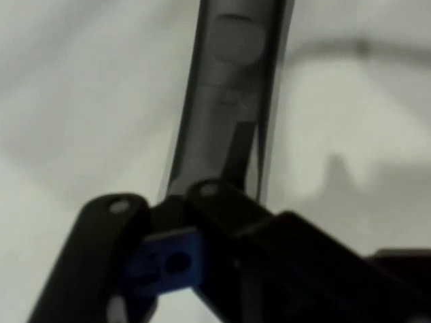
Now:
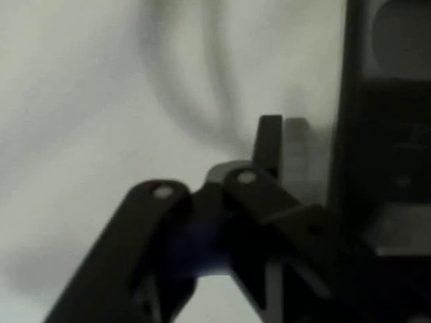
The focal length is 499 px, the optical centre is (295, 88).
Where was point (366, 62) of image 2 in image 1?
[206, 45]
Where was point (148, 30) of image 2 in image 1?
[74, 22]
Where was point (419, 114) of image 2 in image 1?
[232, 82]
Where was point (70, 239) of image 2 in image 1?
[8, 150]
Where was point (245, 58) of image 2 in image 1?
[134, 44]
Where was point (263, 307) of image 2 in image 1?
on the gripper
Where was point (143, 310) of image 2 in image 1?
on the gripper
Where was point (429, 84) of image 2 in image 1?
[239, 66]
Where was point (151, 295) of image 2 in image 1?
on the gripper
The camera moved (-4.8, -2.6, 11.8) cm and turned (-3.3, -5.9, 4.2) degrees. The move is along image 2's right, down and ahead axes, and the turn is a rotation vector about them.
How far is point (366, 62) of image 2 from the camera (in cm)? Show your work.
Match in image 1: (206, 45)
Lens distortion: small
With the camera's turn undone = (206, 45) rotated by (3.3, 5.9, -4.2) degrees = (254, 21)
Shift in x = 254 - 366 = -112 px
Pixels from centre = 254 - 295 = -41 px
Depth = (focal length * move right - pixels from centre * move ahead) / shift = (499 * (-4.8) - (-41) * 11.8) / (-112) = (-2395.2 - (-483.8)) / (-112) = -1911.4 / (-112) = 17.1 cm
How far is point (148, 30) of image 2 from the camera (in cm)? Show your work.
Match in image 1: (74, 22)
Lens distortion: small
With the camera's turn undone = (74, 22) rotated by (3.3, 5.9, -4.2) degrees = (126, 10)
Shift in x = 126 - 148 = -22 px
Pixels from centre = 126 - 295 = -169 px
Depth = (focal length * move right - pixels from centre * move ahead) / shift = (499 * (-4.8) - (-169) * 11.8) / (-22) = (-2395.2 - (-1994.2)) / (-22) = -401 / (-22) = 18.2 cm
